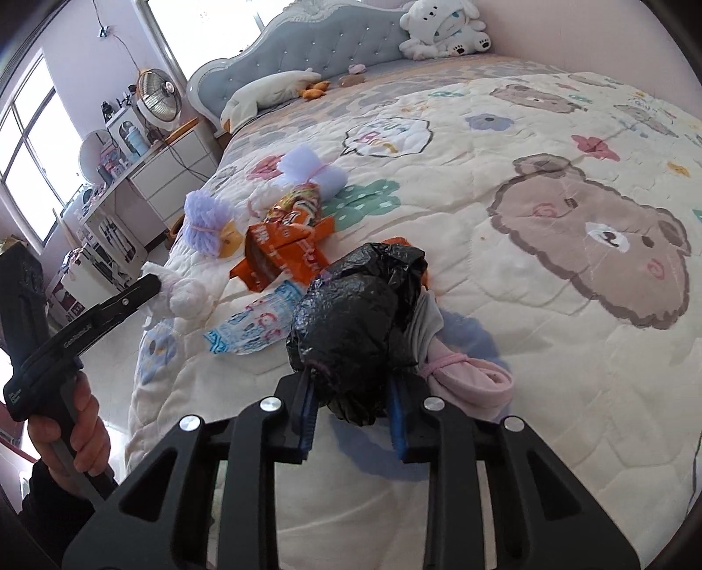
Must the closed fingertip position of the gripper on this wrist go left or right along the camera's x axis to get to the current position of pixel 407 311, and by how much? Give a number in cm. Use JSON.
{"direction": "right", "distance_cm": 2.3}

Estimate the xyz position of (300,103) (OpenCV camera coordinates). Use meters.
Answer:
(-0.249, -0.869, 1.060)

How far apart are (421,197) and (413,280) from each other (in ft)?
0.509

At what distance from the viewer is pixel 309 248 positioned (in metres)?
0.180

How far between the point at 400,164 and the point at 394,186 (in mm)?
54

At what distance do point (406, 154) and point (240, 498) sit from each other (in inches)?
14.13

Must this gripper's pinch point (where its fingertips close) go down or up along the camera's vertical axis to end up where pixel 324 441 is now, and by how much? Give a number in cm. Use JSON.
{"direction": "down", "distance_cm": 4.7}

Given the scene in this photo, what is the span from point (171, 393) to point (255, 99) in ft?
5.379

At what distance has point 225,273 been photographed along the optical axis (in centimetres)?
24.4

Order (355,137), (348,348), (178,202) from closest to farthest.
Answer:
(348,348) → (355,137) → (178,202)

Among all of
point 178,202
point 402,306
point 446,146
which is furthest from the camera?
point 178,202

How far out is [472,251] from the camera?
18.5cm

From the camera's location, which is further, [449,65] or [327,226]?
[449,65]

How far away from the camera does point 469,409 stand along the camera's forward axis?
10.8cm

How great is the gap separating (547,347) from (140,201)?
257.5 cm

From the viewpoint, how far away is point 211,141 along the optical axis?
1.439m

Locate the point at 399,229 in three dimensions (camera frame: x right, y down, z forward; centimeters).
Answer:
(3.9, -4.7, 22.4)

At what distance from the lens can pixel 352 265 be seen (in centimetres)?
11.5

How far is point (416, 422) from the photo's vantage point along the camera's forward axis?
7.3 cm

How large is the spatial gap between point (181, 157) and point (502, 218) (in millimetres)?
1802

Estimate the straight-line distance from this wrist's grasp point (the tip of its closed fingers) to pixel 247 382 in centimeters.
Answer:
8.2

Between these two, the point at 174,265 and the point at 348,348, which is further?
the point at 174,265

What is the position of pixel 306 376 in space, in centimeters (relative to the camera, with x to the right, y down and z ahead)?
(-1.7, 3.4, 9.4)

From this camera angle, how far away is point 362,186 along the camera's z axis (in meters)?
0.289

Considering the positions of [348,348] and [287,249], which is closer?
[348,348]

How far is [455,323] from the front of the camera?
15.3cm

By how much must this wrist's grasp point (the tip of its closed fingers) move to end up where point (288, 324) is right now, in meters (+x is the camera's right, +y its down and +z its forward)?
(-0.045, -0.009, 0.052)
